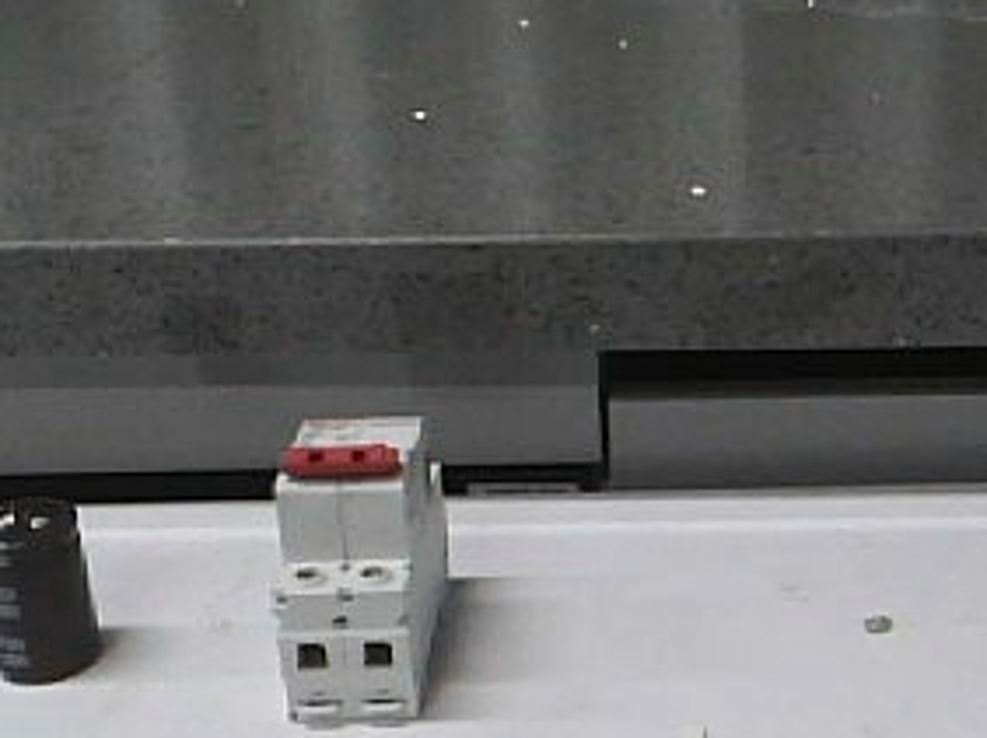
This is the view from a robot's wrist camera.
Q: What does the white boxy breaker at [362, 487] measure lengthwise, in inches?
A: 3.2 inches.
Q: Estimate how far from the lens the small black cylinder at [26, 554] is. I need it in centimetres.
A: 48.2 centimetres.
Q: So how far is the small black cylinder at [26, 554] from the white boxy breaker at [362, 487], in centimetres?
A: 10.1 centimetres.
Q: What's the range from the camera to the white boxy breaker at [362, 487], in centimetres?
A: 46.0 centimetres.
